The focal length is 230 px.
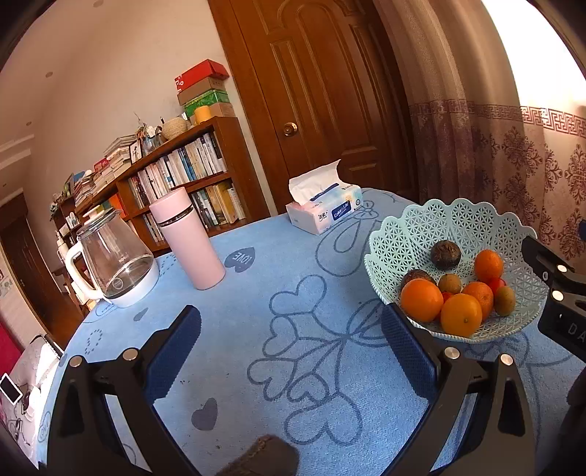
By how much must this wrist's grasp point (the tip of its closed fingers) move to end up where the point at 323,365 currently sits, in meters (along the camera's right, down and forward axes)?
(0.031, 0.080, 0.054)

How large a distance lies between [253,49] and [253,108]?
35.5 cm

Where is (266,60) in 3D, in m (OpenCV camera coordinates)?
(-0.127, -0.920, 0.870)

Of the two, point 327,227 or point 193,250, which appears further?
point 327,227

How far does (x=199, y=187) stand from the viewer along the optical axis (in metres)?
1.037

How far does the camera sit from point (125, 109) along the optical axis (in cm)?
101.8

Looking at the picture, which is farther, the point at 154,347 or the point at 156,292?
the point at 156,292

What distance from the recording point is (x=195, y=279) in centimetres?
34.6

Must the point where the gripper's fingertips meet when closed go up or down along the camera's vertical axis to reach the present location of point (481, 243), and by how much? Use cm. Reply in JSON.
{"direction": "up", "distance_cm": 3.2}

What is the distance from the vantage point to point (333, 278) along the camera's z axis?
0.285 m

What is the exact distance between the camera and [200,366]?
21.4 centimetres

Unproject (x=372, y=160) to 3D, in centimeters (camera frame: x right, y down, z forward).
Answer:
(41.9, -41.3, 105.2)

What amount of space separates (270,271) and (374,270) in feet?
0.556

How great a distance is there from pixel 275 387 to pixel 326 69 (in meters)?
1.210

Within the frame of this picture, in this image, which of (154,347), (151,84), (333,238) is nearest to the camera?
(154,347)

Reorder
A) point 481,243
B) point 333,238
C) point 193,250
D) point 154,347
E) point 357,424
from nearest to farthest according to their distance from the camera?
point 154,347 < point 357,424 < point 481,243 < point 193,250 < point 333,238

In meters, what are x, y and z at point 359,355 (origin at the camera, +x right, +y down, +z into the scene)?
(0.063, 0.105, 0.182)

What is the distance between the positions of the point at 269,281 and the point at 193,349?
0.143m

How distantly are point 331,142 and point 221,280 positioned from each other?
3.084ft

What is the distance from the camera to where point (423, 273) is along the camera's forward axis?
207mm

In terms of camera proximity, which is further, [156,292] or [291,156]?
[291,156]

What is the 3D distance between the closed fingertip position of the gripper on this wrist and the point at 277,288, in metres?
0.172

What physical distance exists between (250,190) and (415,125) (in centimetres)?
83.2

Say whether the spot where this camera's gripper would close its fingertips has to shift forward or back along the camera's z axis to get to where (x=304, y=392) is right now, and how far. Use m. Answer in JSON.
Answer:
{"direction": "forward", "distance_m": 0.035}

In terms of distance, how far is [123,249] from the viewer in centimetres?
36.2

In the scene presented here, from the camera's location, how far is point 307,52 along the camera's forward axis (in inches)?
32.38

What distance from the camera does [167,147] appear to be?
3.066 ft
